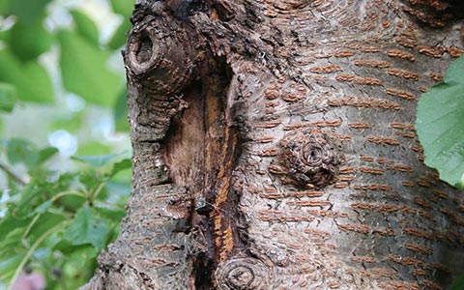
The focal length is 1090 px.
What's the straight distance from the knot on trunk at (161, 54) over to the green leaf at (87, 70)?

0.533 m

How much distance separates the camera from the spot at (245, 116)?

0.780 m

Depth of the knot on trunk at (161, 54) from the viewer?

0.788 m

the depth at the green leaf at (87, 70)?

1.307 m

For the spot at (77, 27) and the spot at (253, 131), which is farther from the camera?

the spot at (77, 27)

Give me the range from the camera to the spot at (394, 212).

0.765 m

